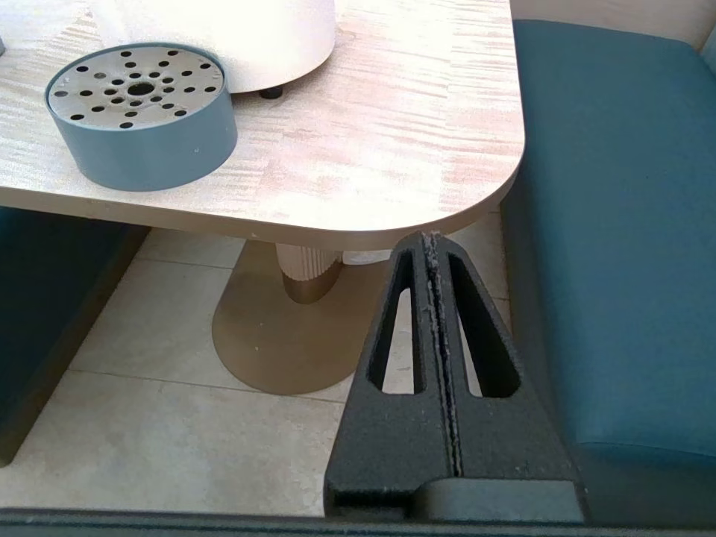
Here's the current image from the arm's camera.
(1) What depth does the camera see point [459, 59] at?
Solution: 46cm
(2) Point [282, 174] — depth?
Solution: 35cm
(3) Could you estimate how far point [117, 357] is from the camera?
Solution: 103cm
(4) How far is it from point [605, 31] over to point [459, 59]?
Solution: 101cm
